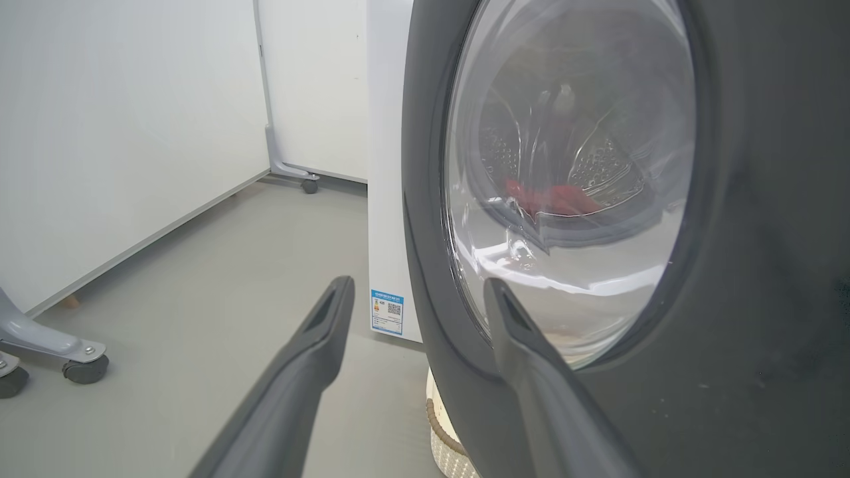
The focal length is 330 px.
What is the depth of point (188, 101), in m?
0.80
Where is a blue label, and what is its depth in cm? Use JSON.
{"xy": [387, 313], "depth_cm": 60.0}
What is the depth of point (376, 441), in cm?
48.7
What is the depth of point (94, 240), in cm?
66.2
